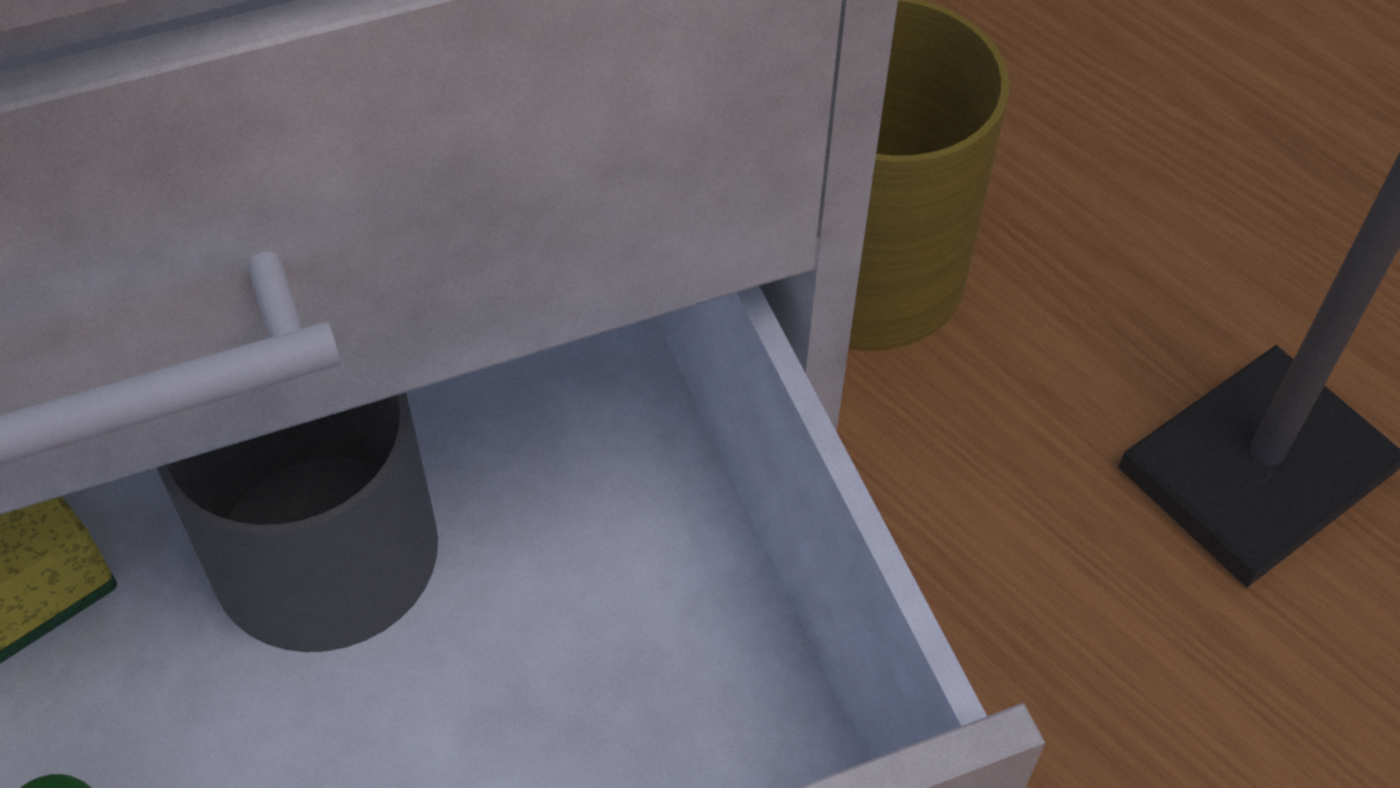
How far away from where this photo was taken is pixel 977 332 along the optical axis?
0.696 meters

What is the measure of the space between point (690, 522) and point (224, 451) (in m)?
0.170

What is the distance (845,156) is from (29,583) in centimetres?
31.2

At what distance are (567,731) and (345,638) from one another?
8.5 centimetres

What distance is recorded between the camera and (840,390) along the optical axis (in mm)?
577

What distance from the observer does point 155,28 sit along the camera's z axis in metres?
0.548

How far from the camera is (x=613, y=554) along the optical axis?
0.611 m

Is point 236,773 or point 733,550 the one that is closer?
point 236,773

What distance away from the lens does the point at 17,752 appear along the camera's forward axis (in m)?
0.563

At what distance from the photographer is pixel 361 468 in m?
0.626

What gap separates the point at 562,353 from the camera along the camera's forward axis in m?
0.664

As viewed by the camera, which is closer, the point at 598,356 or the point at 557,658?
the point at 557,658

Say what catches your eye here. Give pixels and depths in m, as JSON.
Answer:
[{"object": "mug", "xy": [327, 555], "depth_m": 0.538}]

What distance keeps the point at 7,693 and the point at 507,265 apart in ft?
0.885

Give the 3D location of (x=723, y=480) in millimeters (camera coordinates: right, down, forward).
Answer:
(9, 33, 630)

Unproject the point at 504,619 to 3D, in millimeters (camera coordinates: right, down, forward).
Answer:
(-70, 81, 595)

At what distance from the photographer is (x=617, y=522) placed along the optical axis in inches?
24.36
